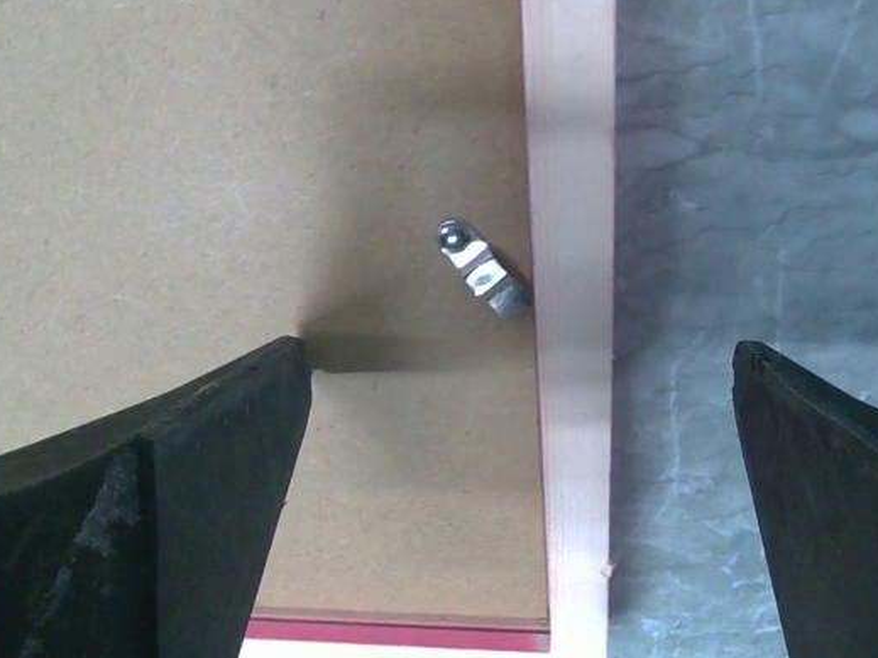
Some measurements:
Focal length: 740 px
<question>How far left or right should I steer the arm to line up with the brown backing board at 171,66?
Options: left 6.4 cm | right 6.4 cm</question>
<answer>left 6.4 cm</answer>
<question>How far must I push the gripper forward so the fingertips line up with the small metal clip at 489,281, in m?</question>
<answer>0.013 m</answer>
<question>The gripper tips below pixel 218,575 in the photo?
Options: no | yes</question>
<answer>no</answer>
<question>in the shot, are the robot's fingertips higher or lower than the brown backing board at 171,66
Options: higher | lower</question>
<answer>lower</answer>
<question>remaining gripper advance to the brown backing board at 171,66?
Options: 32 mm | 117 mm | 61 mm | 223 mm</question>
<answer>32 mm</answer>
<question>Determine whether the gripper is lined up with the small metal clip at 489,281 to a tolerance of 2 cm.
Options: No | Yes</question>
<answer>Yes</answer>
